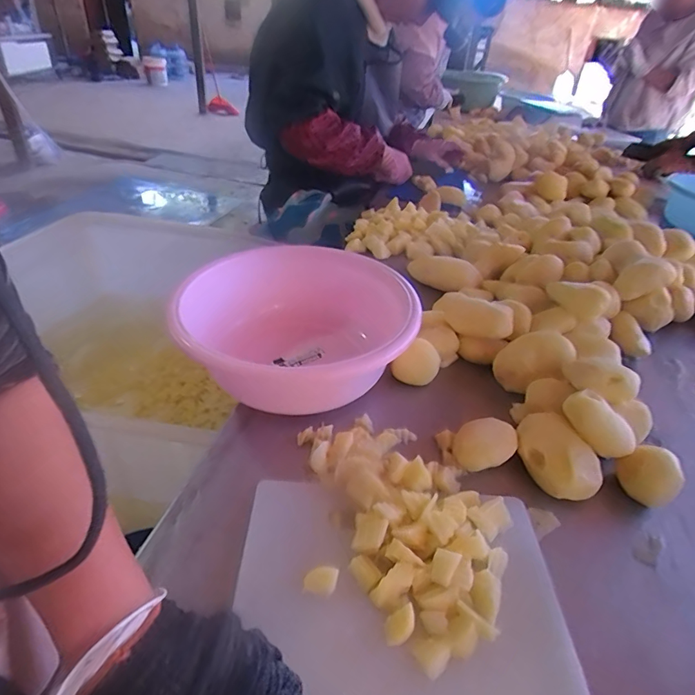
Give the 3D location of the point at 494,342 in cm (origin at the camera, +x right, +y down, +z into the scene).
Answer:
(19.5, -0.7, 60.1)

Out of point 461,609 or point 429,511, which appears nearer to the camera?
point 461,609

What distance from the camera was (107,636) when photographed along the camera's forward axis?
23.6cm

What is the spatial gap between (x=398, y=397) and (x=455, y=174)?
99.8 centimetres

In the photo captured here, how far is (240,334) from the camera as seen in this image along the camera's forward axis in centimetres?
63.7

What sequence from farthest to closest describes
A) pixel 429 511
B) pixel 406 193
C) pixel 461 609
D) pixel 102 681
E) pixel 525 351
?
pixel 406 193
pixel 525 351
pixel 429 511
pixel 461 609
pixel 102 681

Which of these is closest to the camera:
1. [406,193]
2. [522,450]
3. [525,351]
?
[522,450]

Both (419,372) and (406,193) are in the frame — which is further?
(406,193)

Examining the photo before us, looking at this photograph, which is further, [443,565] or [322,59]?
[322,59]

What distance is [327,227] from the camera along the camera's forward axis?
1184mm

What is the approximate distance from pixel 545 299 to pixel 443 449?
1.023 ft

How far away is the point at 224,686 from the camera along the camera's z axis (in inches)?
9.59

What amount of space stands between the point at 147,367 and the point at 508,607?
99.0 centimetres

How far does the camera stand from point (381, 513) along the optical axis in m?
0.388

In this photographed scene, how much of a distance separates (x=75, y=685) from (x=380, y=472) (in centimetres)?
26.9

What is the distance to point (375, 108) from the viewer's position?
1138mm

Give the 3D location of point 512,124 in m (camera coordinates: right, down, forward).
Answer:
(0.609, -0.824, 1.675)

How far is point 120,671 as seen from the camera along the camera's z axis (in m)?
0.230

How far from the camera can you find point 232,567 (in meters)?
0.376

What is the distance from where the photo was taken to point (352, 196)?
1.167 metres

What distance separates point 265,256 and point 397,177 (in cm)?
69.9

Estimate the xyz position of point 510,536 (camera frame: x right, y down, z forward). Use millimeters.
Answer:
(145, 168, 402)

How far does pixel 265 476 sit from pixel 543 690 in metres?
0.273
